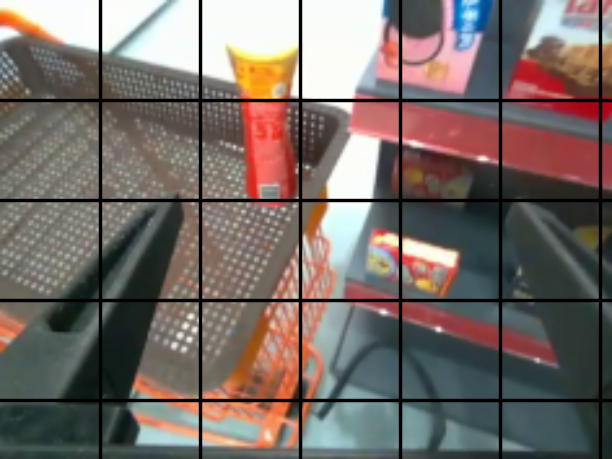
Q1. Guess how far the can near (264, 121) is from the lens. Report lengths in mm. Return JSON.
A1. {"answer_mm": 398}

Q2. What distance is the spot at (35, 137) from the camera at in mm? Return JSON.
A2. {"answer_mm": 595}

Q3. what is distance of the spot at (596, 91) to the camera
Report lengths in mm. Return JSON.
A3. {"answer_mm": 376}

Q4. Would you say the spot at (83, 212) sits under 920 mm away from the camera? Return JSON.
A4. {"answer": true}

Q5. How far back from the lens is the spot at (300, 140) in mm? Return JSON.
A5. {"answer_mm": 538}

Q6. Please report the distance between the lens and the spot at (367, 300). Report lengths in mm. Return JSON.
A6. {"answer_mm": 762}

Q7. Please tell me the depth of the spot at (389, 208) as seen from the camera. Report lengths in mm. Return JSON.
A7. {"answer_mm": 844}

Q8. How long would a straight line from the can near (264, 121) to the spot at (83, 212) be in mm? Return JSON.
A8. {"answer_mm": 274}

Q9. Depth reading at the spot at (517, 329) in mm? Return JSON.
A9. {"answer_mm": 702}

